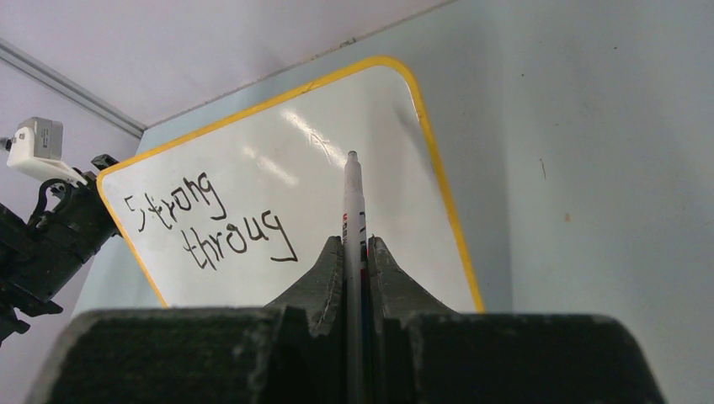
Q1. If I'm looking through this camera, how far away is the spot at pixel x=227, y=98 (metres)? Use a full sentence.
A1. From where the picture was taken, the spot at pixel x=227, y=98 is about 0.761 metres away.

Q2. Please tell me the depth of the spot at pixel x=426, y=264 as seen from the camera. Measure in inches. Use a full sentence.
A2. Relative to the camera, the spot at pixel x=426, y=264 sits at a depth of 10.5 inches.

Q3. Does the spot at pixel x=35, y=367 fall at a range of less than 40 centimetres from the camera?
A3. No

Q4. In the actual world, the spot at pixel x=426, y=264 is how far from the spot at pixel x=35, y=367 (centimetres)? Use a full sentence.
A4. Going straight from the spot at pixel x=426, y=264 to the spot at pixel x=35, y=367 covers 82.8 centimetres.

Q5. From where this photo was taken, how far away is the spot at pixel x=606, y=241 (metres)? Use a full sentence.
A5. The spot at pixel x=606, y=241 has a depth from the camera of 0.318 metres.

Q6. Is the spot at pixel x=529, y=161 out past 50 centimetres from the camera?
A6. No

